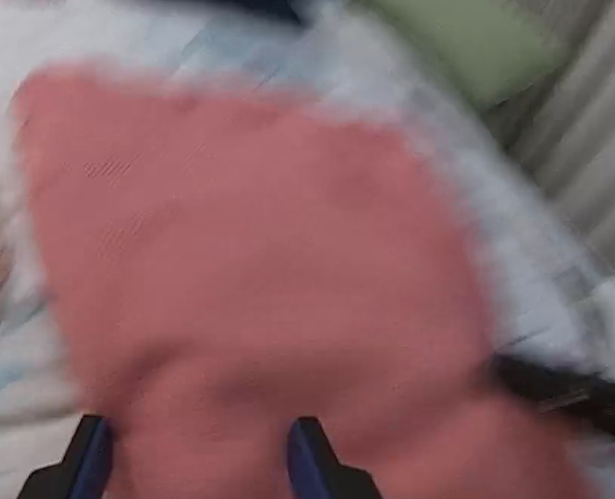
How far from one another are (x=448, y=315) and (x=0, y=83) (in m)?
0.236

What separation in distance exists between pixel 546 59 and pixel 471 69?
183mm

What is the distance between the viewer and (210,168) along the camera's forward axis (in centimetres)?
16.6

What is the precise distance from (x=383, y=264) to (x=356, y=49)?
398 millimetres

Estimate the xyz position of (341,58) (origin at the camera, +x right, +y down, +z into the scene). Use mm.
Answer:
(38, -173, 401)

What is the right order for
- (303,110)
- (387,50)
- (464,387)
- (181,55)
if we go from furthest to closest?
1. (387,50)
2. (181,55)
3. (303,110)
4. (464,387)

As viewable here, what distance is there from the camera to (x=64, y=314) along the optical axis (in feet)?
0.379

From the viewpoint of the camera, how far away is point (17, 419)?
0.102 metres

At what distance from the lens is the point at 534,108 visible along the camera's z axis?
3.575ft

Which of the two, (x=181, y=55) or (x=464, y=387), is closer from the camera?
(x=464, y=387)

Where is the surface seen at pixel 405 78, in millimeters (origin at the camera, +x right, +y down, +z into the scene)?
(135, -223, 574)

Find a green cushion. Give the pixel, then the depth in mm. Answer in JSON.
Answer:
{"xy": [459, 25], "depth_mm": 921}

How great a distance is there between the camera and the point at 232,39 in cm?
31.4

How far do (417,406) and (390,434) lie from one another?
0.050 feet

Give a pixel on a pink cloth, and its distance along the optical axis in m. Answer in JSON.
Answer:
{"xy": [239, 259], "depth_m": 0.141}

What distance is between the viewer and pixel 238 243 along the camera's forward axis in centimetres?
14.5

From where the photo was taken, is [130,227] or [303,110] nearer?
[130,227]

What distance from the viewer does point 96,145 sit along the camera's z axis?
151 millimetres

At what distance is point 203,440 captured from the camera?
105 millimetres
